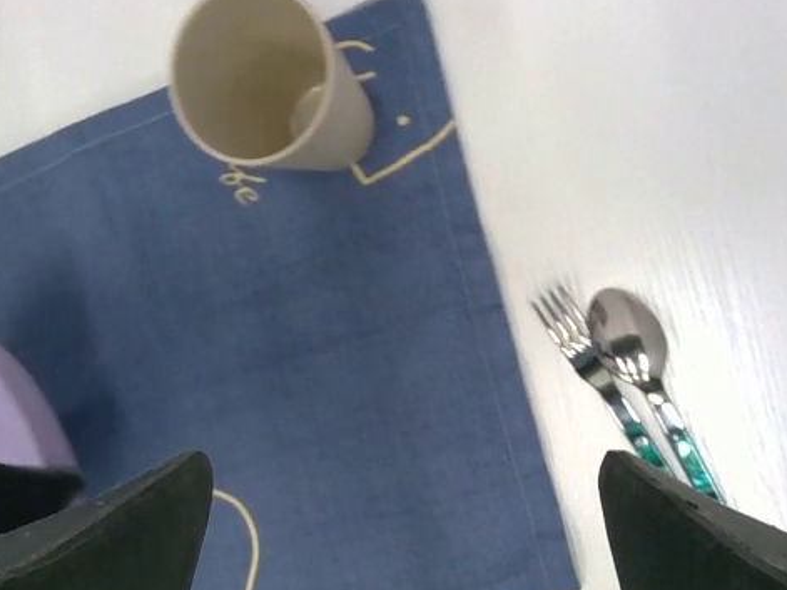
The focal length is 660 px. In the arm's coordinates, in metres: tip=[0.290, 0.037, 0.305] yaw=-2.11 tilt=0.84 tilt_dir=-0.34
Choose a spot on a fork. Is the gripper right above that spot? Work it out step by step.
Fork: pixel (555, 306)
Going straight down, the gripper lands at: (501, 378)
Error right in the image: about 0.035 m
Error up in the image: about 0.047 m
Image right, in the arm's axes = (cos(yaw), sin(yaw)) = (cos(-2.11), sin(-2.11)) = (-0.513, -0.858)
Image up, in the arm's axes = (-sin(yaw), cos(yaw)) = (0.858, -0.513)
Move = error right * image right + error up * image up = 0.035 * (-0.513, -0.858) + 0.047 * (0.858, -0.513) = (0.022, -0.054) m
Goal = tip + move = (0.290, 0.037) + (0.022, -0.054) = (0.312, -0.017) m
Distance to move = sqrt(0.022^2 + (-0.054)^2) = 0.058 m
Lined up (within 0.02 m)? 0.058 >= 0.02, so no
